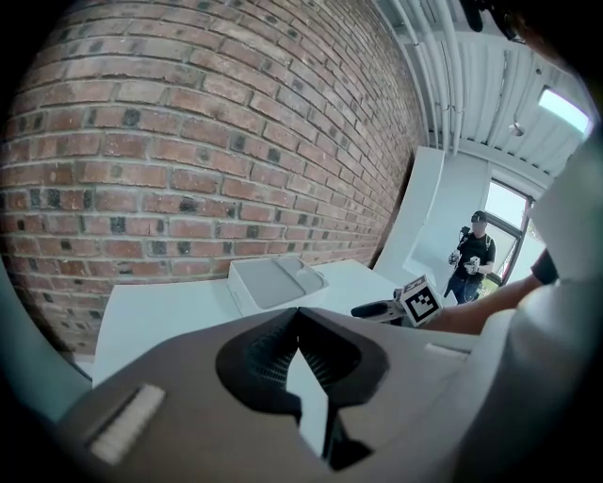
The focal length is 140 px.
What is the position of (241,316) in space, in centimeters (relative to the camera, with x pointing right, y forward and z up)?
(-14.7, 32.3, -19.5)

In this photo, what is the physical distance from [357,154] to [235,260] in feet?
2.26

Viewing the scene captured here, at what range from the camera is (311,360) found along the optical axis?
8.2 cm

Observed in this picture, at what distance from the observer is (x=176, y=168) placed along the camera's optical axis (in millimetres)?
237

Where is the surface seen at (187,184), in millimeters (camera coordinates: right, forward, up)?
(-260, 266, 129)

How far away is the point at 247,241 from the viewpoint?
0.43 meters

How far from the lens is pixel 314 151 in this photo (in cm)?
44.2

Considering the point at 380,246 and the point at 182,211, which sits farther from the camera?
the point at 380,246

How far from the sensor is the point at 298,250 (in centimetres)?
60.4

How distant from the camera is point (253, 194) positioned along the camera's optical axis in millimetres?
384

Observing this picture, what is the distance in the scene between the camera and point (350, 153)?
557 millimetres

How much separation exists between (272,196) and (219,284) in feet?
1.05

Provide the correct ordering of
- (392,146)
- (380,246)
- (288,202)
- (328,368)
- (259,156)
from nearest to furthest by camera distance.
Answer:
(328,368), (259,156), (288,202), (392,146), (380,246)

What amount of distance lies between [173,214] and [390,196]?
1391 mm

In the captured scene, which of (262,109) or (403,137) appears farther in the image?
(403,137)

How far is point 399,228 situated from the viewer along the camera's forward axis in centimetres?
118.7

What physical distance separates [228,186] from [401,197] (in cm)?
167.5
